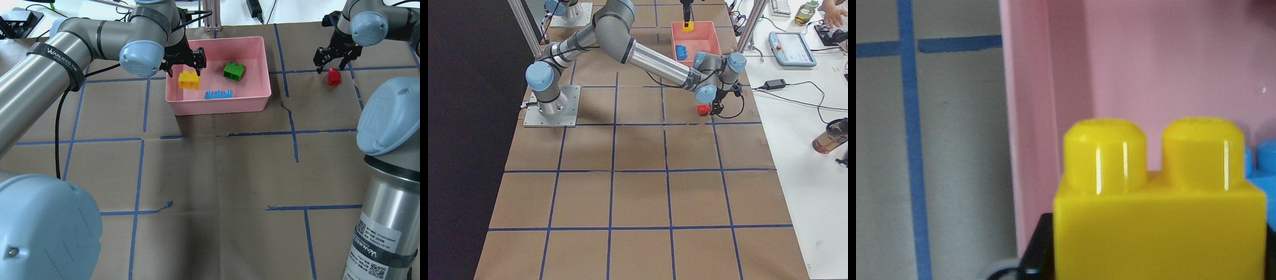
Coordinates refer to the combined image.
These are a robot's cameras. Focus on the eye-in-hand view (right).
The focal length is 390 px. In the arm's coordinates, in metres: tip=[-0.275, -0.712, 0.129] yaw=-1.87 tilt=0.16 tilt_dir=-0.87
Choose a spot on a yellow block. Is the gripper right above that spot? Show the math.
Yellow block: pixel (1160, 219)
Spot straight below the gripper: (1154, 225)
Error right in the picture ≈ -0.003 m
Error up in the picture ≈ 0.014 m
Picture right, in the arm's axes = (cos(yaw), sin(yaw)) = (cos(-1.87), sin(-1.87)) = (-0.295, -0.956)
Picture up, in the arm's axes = (-sin(yaw), cos(yaw)) = (0.956, -0.295)
Move = error right × picture right + error up × picture up = -0.003 × (-0.295, -0.956) + 0.014 × (0.956, -0.295) = (0.014, -0.001) m
Target = tip + move = (-0.275, -0.712) + (0.014, -0.001) = (-0.261, -0.713) m
Length of the move = √(0.014² + (-0.001)²) = 0.014 m
Lined up (within 0.02 m)? 0.014 < 0.02, so yes
